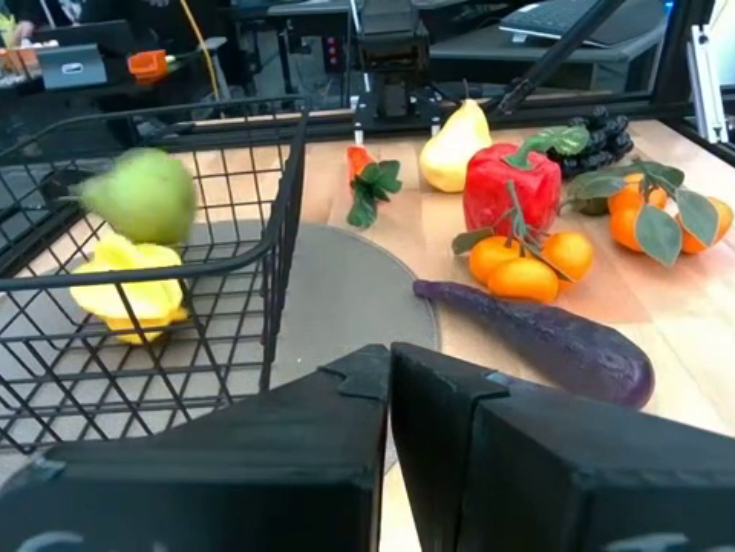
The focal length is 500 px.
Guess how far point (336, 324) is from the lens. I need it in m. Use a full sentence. The range from the camera to point (336, 324) is 0.352 metres.
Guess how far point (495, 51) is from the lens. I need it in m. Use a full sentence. The range from the camera to point (495, 51) is 0.913 metres.
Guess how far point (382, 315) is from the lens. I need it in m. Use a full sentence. The range from the camera to point (382, 315) is 0.358 metres.
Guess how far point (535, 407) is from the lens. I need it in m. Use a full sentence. The range from the camera to point (535, 407) is 0.060 metres.
